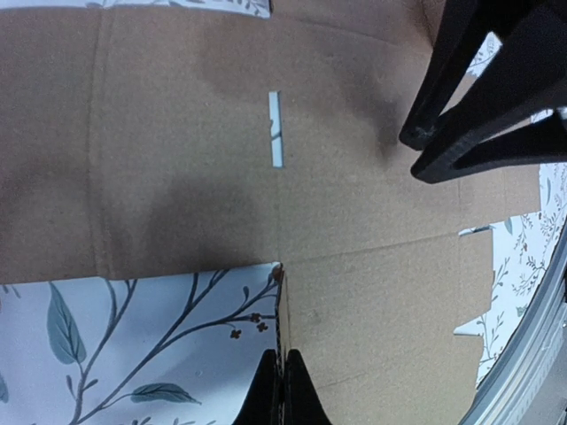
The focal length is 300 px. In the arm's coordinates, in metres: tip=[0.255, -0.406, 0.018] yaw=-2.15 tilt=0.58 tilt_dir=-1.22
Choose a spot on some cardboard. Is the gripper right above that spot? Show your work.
Cardboard: at (138, 173)
Where the gripper would land: (265, 344)
Error right in the picture ≈ -0.045 m
Error up in the picture ≈ 0.065 m
Picture right, in the arm's axes = (cos(yaw), sin(yaw)) = (cos(-2.15), sin(-2.15)) = (-0.547, -0.837)
Picture up, in the arm's axes = (-sin(yaw), cos(yaw)) = (0.837, -0.547)
Move = error right · picture right + error up · picture up = -0.045 · (-0.547, -0.837) + 0.065 · (0.837, -0.547) = (0.079, 0.002) m
Target = tip + move = (0.255, -0.406) + (0.079, 0.002) = (0.334, -0.404) m
Distance to move = √(0.079² + 0.002²) = 0.079 m
Lined up (within 0.02 m)? 0.079 ≥ 0.02, so no
